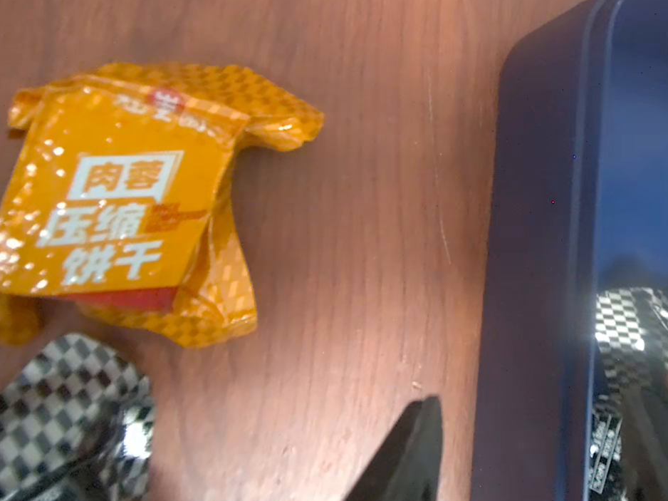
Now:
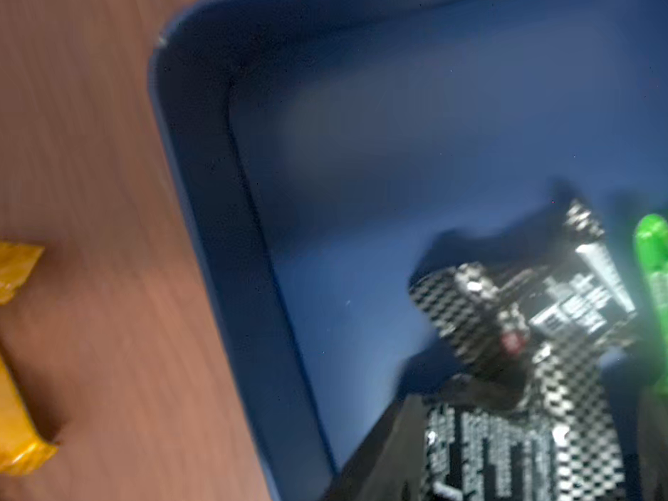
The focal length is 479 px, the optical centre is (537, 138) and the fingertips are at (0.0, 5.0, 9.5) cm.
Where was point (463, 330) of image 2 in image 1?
[620, 353]
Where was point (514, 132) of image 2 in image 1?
out of view
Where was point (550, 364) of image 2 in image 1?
out of view
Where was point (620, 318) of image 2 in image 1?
out of view
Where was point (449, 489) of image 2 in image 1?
out of view
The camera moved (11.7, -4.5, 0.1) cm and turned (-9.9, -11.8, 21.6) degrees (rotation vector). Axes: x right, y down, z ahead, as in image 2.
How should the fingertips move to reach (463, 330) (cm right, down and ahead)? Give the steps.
In image 1: (620, 353)
Lens distortion: small
Corrected for the turn = (620, 353) rotated by (9.9, 11.8, -21.6) degrees = (779, 209)
Disparity in x = 779 - 463 = 316 px
Pixels from centre = 779 - 537 = 242 px
Depth = (focal length · move right - pixels from centre · move ahead) / disparity = (479 · 11.7 - 242 · 0.1) / 316 = (5604.3 - 24.2) / 316 = 5580.1 / 316 = 17.7 cm
Right of the camera ≈ -2.7 cm
Down from the camera ≈ 6.6 cm
Offset = (right, down, depth) - fingertips = (-2.7, 6.6, 17.7) - (0.0, 5.0, 9.5) = (-2.7, 1.6, 8.2) cm
Between the fingers? no
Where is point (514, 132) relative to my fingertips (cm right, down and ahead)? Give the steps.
In image 1: out of view, so can't triangulate
Depth by eye ≈ 19.2 cm
Right of the camera = (x - centre x) · depth / focal length = (514 - 537) · 19.2 / 479 = -0.9 cm
Down from the camera = (y - centre y) · depth / focal length = (132 - 138) · 19.2 / 479 = -0.2 cm
Offset = (right, down, depth) - fingertips = (-0.9, -0.2, 19.2) - (0.0, 5.0, 9.5) = (-0.9, -5.2, 9.7) cm
Between the fingers? no
